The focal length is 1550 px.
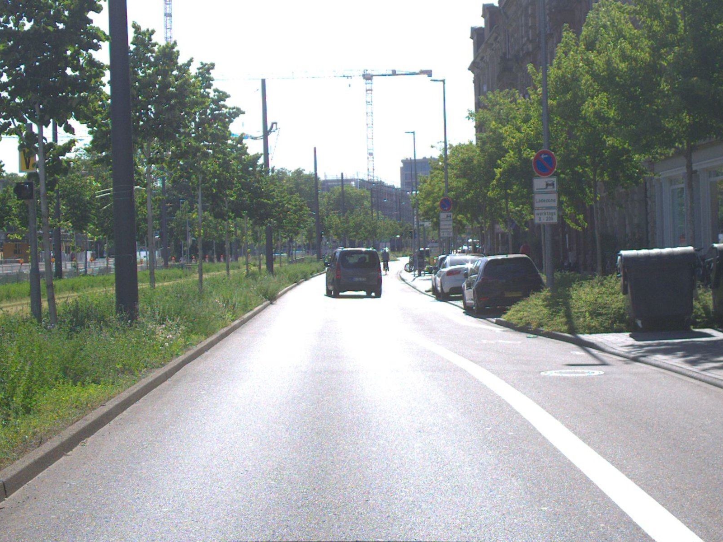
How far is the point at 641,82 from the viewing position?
1156 inches

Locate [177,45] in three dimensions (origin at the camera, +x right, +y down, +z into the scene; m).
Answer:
(-3.39, -4.14, 28.53)

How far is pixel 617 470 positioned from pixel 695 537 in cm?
249

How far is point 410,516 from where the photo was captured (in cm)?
917

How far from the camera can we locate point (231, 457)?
11.7 meters

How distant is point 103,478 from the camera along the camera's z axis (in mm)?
10541

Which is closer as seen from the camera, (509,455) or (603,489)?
(603,489)

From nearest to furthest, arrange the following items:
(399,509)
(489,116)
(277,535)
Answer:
1. (277,535)
2. (399,509)
3. (489,116)

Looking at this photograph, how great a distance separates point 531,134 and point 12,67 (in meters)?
30.2

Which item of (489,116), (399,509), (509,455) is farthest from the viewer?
(489,116)

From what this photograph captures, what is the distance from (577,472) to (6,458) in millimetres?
3965

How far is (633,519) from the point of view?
8941mm

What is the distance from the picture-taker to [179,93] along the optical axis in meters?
27.9

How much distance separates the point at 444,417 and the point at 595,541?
595 centimetres

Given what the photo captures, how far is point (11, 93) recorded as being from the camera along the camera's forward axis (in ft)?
60.6

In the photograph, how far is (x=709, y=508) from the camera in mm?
9312

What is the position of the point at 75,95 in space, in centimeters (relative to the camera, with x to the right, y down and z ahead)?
(-345, -211, 1864)

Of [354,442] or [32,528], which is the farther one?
[354,442]

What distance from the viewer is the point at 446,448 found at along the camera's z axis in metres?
12.1

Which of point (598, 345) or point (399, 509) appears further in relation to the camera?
point (598, 345)

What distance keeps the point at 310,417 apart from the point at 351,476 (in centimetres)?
370

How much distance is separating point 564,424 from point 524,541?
5393 mm

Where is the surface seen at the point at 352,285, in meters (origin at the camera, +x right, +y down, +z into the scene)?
(-0.33, 0.53, 56.67)
